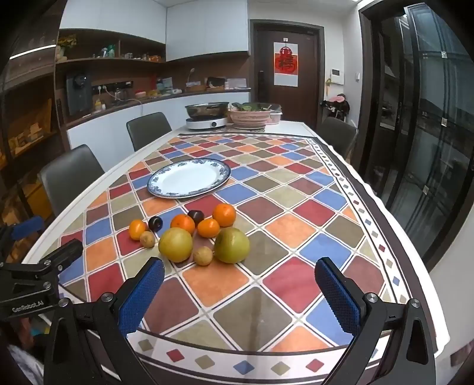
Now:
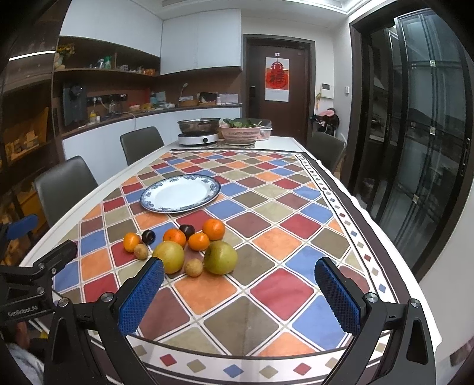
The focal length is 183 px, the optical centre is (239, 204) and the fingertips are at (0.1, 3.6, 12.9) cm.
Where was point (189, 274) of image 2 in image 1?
[198, 263]
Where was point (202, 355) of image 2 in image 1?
[211, 350]
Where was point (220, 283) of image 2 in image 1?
[231, 273]
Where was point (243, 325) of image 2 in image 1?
[255, 317]
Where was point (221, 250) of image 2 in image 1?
[232, 238]
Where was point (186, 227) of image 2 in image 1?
[195, 212]
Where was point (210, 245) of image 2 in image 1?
[220, 232]
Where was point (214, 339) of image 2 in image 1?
[224, 333]
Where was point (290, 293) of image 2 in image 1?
[304, 284]
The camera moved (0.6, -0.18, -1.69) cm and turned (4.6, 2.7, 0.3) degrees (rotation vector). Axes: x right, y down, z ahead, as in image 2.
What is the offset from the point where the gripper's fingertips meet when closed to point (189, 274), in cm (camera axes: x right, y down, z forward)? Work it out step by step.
In image 1: (198, 263)
Lens distortion: small
Without the rotation = (198, 263) rotated by (-4.6, -2.7, -0.3) degrees = (188, 281)
Parallax in y = 281 - 274 = 7 px, too small to triangulate
Depth by eye ≈ 24.5 cm
Right of the camera ≈ -7.3 cm
Down from the camera ≈ 10.2 cm
Offset = (right, down, depth) - fingertips = (-7.3, 10.2, 24.5) - (0.1, 3.6, 12.9) = (-7.4, 6.6, 11.6) cm
Between the fingers? no
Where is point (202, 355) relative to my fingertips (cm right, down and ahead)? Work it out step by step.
In image 1: (211, 350)
Lens distortion: too large to triangulate
Depth by eye ≈ 14.9 cm
Right of the camera ≈ -4.1 cm
Down from the camera ≈ 16.9 cm
Offset = (right, down, depth) - fingertips = (-4.1, 16.9, 14.9) - (0.1, 3.6, 12.9) = (-4.2, 13.3, 2.0) cm
Between the fingers? no
